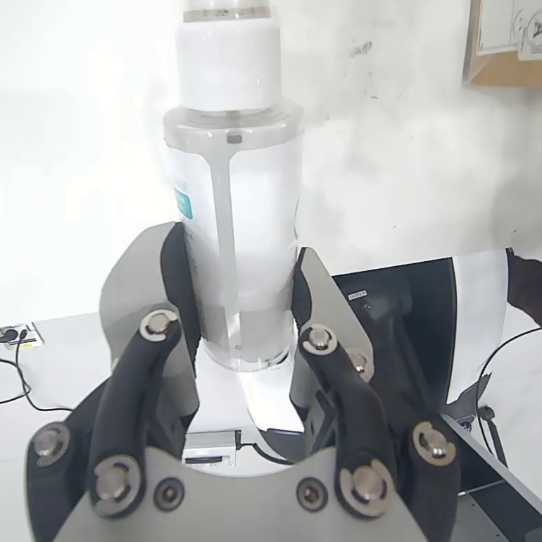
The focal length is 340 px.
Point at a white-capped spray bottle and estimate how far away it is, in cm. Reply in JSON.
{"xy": [234, 136], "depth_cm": 8.0}
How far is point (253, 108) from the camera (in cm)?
8.2
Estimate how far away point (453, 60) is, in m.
0.19
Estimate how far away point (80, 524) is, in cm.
5.3
